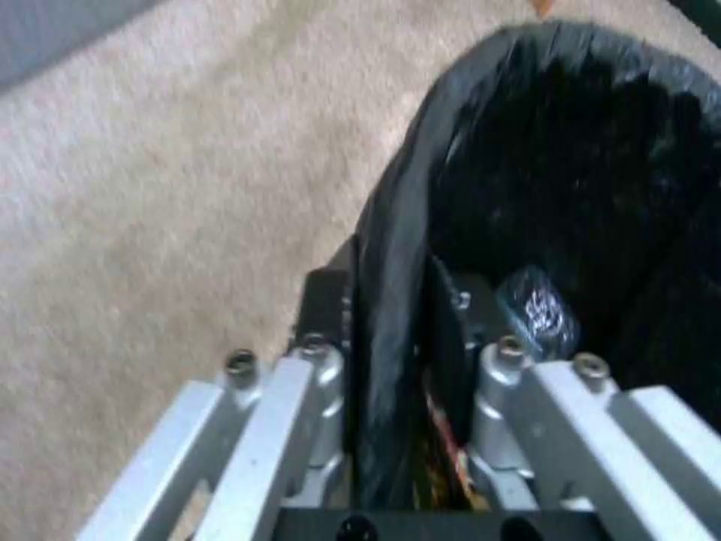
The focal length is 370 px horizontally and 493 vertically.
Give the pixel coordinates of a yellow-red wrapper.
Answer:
(443, 451)

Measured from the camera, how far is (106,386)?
29.6 cm

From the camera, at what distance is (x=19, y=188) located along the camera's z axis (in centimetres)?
32.4

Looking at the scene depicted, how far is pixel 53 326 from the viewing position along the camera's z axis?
29.9cm

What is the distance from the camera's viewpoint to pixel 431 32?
21.56 inches

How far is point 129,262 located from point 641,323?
0.394m

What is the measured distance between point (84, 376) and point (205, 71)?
0.878 ft

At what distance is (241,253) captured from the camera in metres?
0.362

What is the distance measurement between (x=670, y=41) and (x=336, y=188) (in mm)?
798

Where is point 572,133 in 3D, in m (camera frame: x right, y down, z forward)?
(0.104, -0.050, 0.179)

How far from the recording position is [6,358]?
28.4cm

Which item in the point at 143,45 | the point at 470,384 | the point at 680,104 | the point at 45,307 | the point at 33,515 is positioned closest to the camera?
the point at 470,384

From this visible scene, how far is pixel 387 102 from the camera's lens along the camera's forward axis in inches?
18.82

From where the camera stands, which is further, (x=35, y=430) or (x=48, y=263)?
(x=48, y=263)

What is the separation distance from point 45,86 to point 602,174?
48.0 cm

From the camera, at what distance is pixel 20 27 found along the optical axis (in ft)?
1.063

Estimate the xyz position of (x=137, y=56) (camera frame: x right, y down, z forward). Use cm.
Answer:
(-24.5, -17.5, 39.7)

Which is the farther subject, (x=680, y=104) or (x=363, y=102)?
(x=363, y=102)
